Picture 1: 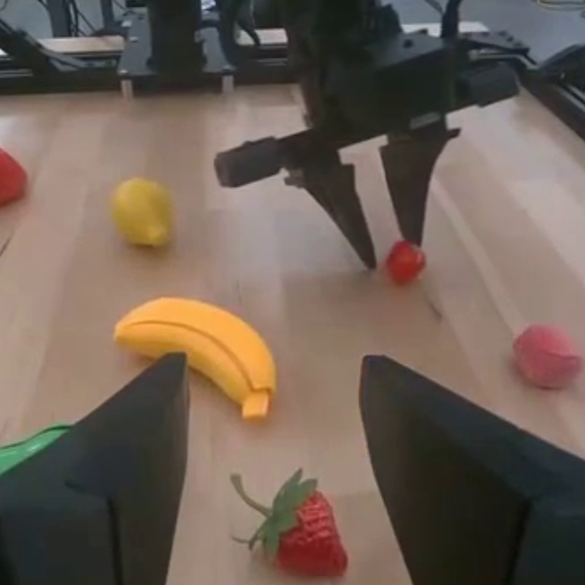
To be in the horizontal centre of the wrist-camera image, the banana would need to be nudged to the right.
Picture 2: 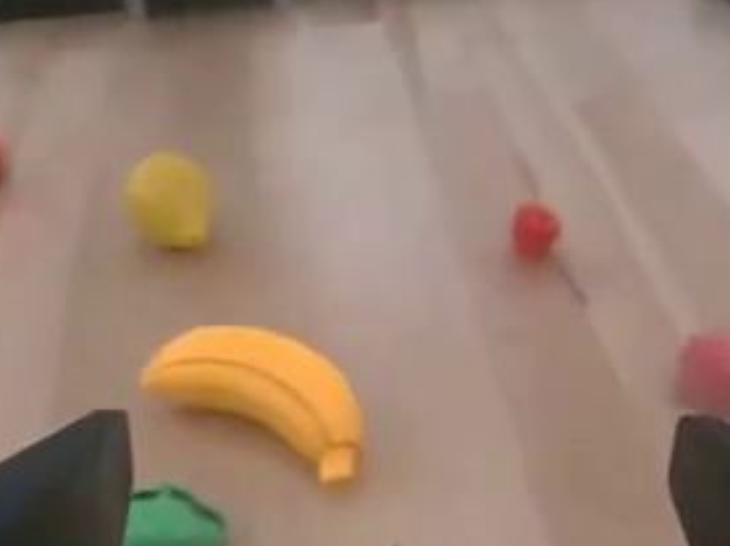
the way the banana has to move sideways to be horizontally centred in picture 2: right.
